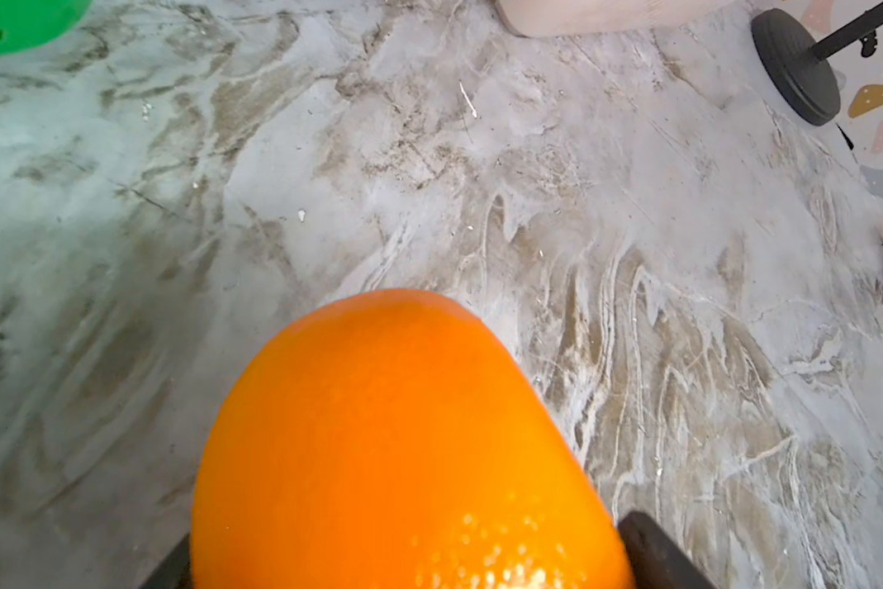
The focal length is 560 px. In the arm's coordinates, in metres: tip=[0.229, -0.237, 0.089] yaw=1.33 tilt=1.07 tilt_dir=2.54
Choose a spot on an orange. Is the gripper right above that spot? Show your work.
Orange: at (407, 505)
Where the gripper would land: (419, 544)
Error right in the picture ~ -0.018 m
Error up in the picture ~ 0.004 m
Picture right, in the arm's axes = (cos(yaw), sin(yaw)) = (cos(1.33), sin(1.33)) = (0.238, 0.971)
Picture up, in the arm's axes = (-sin(yaw), cos(yaw)) = (-0.971, 0.238)
Move = error right * picture right + error up * picture up = -0.018 * (0.238, 0.971) + 0.004 * (-0.971, 0.238) = (-0.008, -0.017) m
Target = tip + move = (0.229, -0.237) + (-0.008, -0.017) = (0.221, -0.254) m
Distance to move = sqrt((-0.008)**2 + (-0.017)**2) = 0.019 m
Lined up (within 0.02 m)? 0.019 < 0.02, so yes
